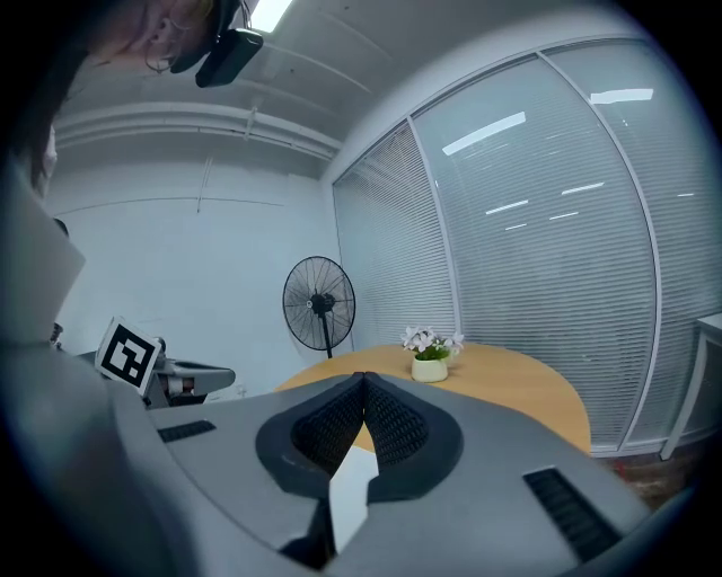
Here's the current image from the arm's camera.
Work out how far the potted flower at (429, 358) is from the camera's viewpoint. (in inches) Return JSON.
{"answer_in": 21.1}

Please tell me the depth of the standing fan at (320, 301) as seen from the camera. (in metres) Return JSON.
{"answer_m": 1.416}

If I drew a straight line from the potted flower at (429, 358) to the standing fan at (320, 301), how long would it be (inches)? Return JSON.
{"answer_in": 42.0}

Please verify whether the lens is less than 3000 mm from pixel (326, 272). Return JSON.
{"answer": true}

